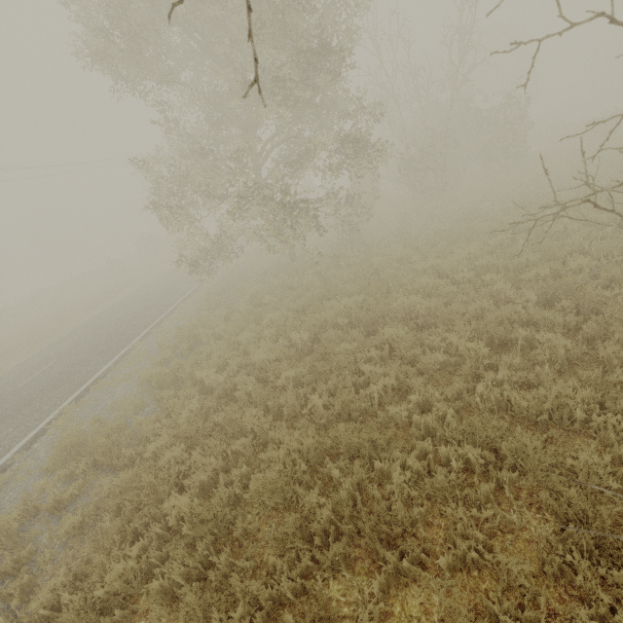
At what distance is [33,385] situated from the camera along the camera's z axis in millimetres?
10961

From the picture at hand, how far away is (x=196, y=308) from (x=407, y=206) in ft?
47.0

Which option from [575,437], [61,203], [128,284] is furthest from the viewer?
[61,203]

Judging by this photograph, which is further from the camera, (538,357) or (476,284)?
(476,284)

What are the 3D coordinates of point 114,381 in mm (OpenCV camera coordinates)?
(-6284, 2219, 9930)

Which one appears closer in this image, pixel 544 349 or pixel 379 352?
pixel 544 349

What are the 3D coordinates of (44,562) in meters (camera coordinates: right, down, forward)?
(-4.04, 3.79, 4.71)

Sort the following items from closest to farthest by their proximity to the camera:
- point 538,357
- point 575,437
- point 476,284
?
point 575,437
point 538,357
point 476,284

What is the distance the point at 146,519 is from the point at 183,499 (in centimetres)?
66

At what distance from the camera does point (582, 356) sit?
5344mm

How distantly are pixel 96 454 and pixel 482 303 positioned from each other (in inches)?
336

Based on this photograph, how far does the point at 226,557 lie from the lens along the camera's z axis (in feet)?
12.6

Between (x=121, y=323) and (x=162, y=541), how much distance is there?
13065mm

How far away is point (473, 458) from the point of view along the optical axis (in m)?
3.95

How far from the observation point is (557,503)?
11.5 ft

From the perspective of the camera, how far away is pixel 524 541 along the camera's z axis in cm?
334

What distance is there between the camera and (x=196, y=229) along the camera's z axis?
11.9 m

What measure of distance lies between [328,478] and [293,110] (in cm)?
1170

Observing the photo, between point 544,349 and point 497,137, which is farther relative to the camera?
point 497,137

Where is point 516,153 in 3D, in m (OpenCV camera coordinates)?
(13.44, -10.38, 20.44)

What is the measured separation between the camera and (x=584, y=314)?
629 centimetres
